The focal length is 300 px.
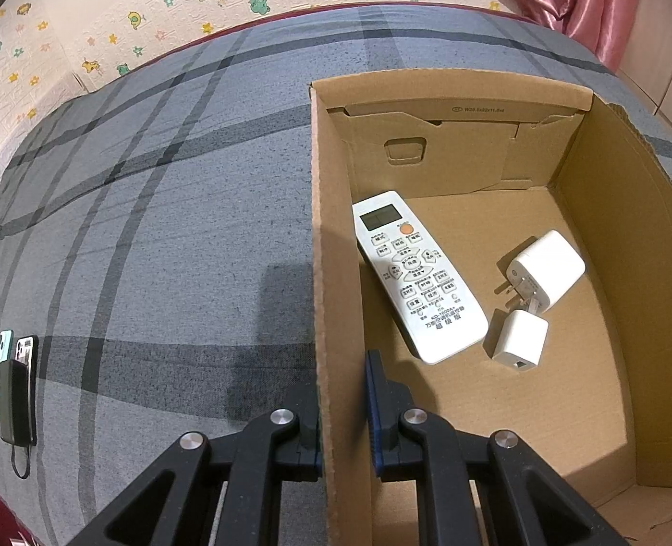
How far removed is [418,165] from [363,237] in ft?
0.233

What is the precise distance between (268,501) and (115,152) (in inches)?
22.64

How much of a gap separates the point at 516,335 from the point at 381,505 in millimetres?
132

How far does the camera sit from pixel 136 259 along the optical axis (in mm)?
255

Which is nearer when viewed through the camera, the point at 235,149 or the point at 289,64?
the point at 235,149

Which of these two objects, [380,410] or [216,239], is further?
[216,239]

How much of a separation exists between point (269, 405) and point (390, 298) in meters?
0.104

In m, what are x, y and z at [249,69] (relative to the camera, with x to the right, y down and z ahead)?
(-0.159, -0.368, 0.425)

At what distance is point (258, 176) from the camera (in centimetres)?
28.1

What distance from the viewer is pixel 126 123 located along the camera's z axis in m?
0.435

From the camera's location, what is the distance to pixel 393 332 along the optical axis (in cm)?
18.7

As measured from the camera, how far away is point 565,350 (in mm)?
158

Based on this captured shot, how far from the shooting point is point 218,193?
0.917ft

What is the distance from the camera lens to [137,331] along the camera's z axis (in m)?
0.215

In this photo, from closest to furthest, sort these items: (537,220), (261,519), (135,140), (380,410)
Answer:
1. (261,519)
2. (380,410)
3. (537,220)
4. (135,140)

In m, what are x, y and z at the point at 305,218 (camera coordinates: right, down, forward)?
(-0.025, -0.045, 0.245)

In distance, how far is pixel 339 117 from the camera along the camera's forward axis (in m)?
0.172

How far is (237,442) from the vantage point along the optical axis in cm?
7.1

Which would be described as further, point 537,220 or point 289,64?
point 289,64

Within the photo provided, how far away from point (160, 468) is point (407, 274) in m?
0.166

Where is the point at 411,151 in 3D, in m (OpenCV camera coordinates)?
(0.055, -0.089, 0.199)

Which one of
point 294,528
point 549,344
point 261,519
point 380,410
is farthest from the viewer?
point 549,344

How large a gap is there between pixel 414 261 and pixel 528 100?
146 mm
